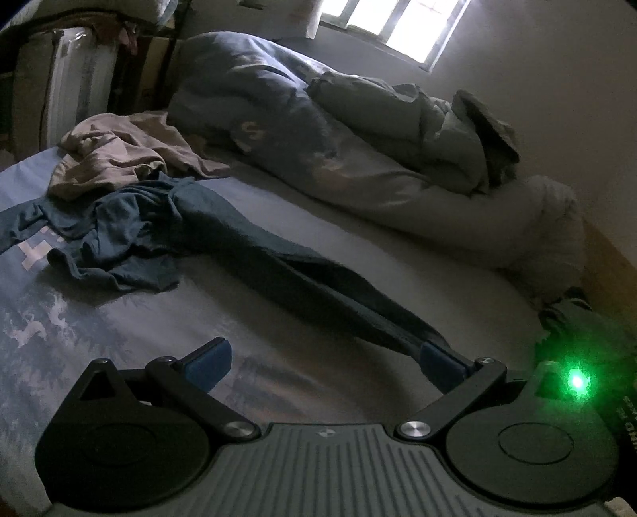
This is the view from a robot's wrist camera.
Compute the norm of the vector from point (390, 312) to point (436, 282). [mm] roughly 334 millimeters
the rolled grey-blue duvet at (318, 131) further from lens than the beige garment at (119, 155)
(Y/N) Y
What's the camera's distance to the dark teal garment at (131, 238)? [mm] roughly 320 millimeters
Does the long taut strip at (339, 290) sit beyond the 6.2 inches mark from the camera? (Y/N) Y
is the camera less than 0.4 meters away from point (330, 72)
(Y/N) N
